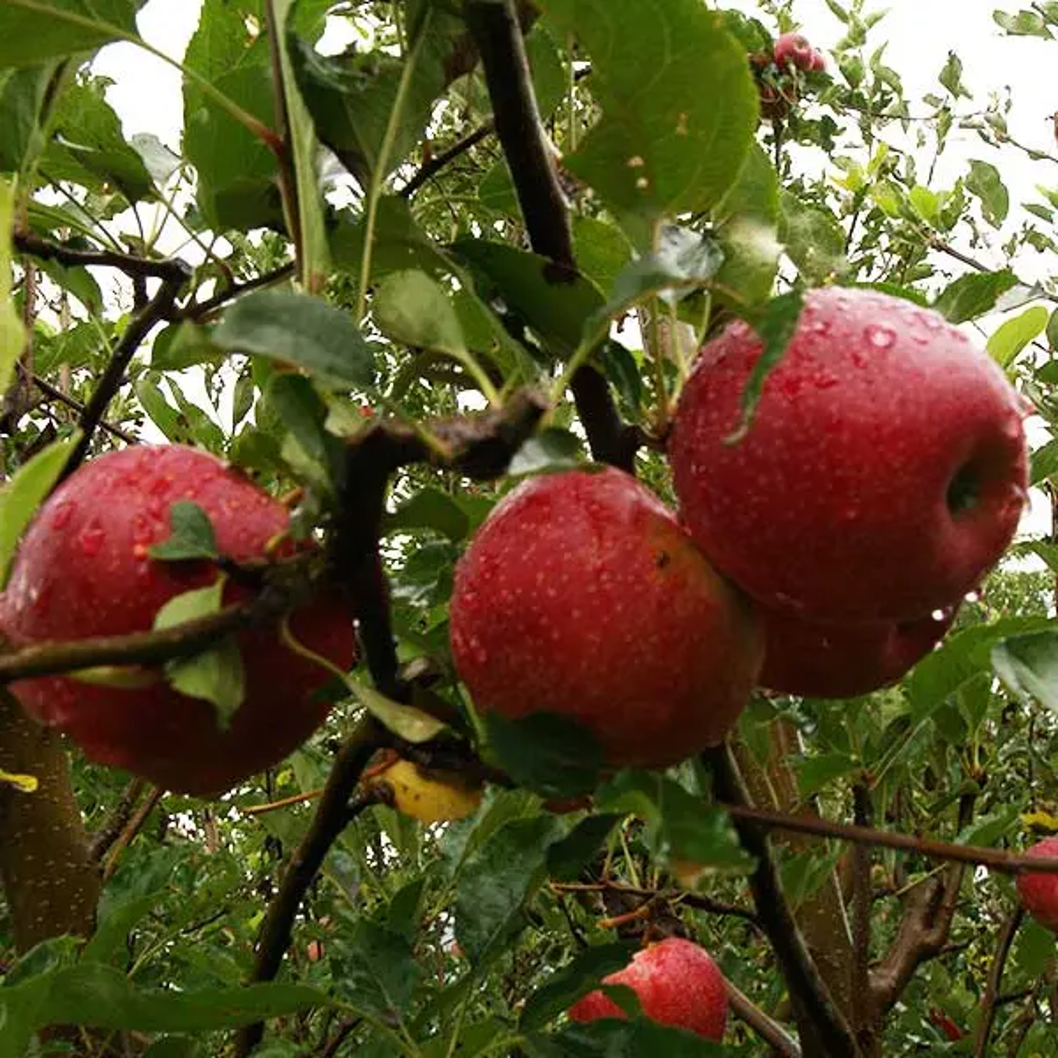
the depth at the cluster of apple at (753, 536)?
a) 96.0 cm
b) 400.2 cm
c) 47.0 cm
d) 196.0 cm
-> c
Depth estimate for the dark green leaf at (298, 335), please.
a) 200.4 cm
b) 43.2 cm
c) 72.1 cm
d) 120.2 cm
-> b
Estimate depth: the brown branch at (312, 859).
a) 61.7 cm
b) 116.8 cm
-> a
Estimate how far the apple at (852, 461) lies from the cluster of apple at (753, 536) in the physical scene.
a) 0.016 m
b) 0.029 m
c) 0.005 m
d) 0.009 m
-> b
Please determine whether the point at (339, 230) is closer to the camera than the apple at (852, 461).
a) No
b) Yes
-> a
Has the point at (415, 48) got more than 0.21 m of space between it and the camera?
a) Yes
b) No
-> a
